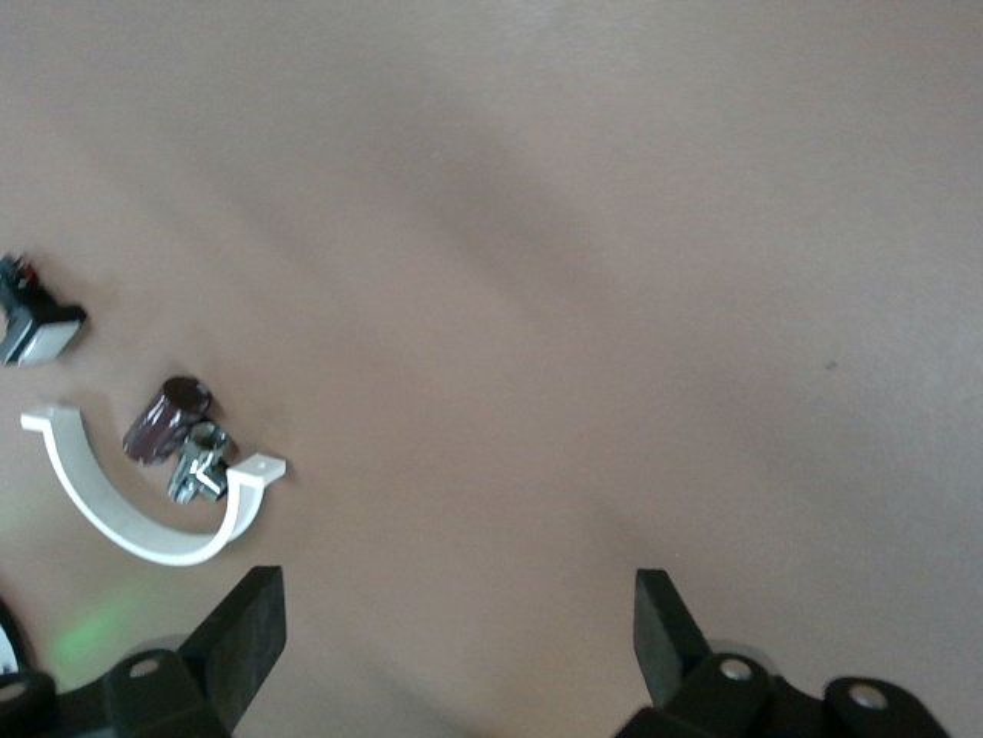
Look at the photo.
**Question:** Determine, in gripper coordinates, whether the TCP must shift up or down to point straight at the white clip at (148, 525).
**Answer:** down

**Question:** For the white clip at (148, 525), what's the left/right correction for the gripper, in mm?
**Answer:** left by 241

